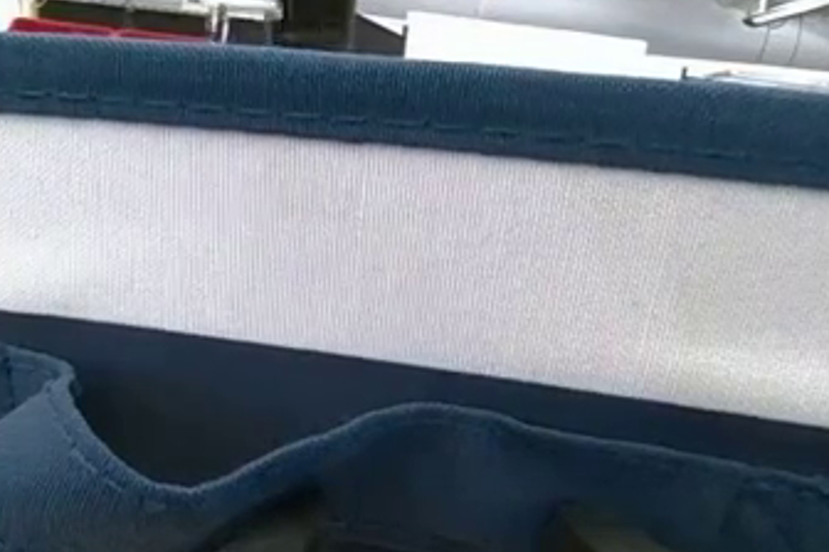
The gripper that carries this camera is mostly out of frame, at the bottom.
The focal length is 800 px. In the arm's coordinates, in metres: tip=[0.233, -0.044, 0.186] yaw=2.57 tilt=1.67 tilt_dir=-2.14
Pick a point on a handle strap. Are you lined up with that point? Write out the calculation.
Handle strap: pixel (437, 466)
Going straight down, the gripper lands at: (440, 524)
Offset right in the picture ~ -0.002 m
Offset up in the picture ~ -0.004 m
Picture right, in the arm's axes = (cos(yaw), sin(yaw)) = (cos(2.57), sin(2.57)) = (-0.841, 0.541)
Picture up, in the arm's axes = (-sin(yaw), cos(yaw)) = (-0.541, -0.841)
Move = offset right * picture right + offset up * picture up = -0.002 * (-0.841, 0.541) + (-0.004) * (-0.541, -0.841) = (0.004, 0.002) m
Goal = tip + move = (0.233, -0.044) + (0.004, 0.002) = (0.237, -0.042) m
Distance to move = sqrt(0.004**2 + 0.002**2) = 0.004 m
Lined up (within 0.02 m)? 0.004 < 0.02, so yes
